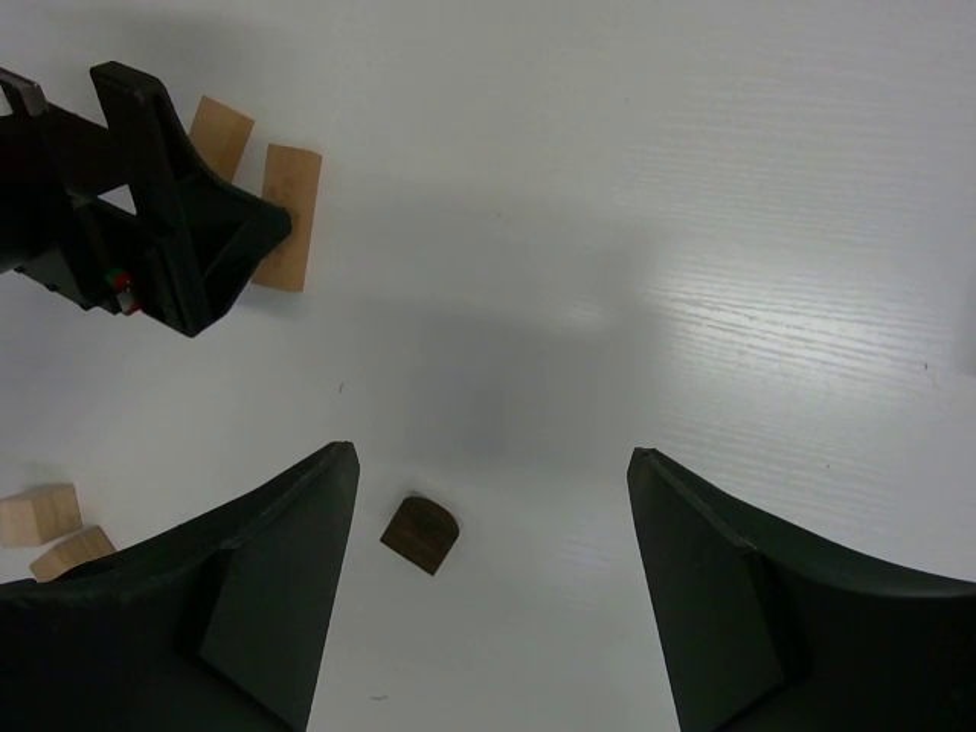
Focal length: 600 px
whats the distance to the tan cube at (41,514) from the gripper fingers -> The fingertips are 14.0 in from the tan cube at (41,514).
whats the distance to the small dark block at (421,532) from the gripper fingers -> The fingertips are 7.4 in from the small dark block at (421,532).
